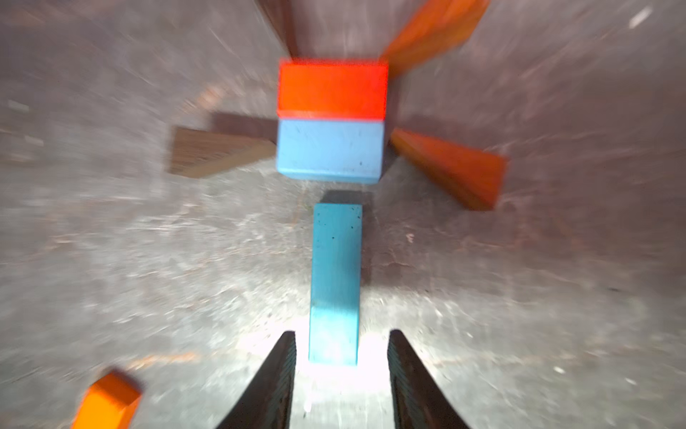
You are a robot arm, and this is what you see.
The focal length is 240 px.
Any idea how wide the blue bar seen at <336, 282> is? Use millimeters. Return JSON.
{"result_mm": 29}
In three-dimensional space, how far apart are the red-topped blue cube seen at <331, 121> and the blue bar seen at <336, 282>? Use millimeters. Return JSON.
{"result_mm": 86}
If I'm looking through this camera, how far away is the blue bar seen at <336, 282>? Use millimeters. Return JSON.
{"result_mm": 143}
